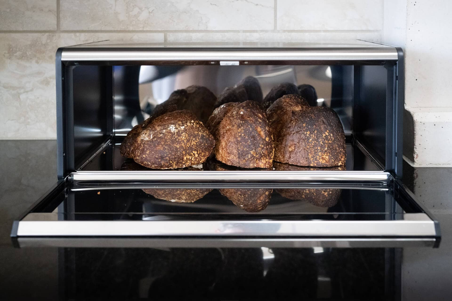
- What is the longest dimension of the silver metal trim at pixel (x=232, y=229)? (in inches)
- Roughly 17.5 in.
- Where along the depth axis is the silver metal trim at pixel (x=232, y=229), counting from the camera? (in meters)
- Roughly 0.718 m.
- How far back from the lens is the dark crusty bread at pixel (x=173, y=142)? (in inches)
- Roughly 33.3 in.
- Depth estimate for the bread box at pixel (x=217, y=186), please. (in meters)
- Roughly 0.822 m.
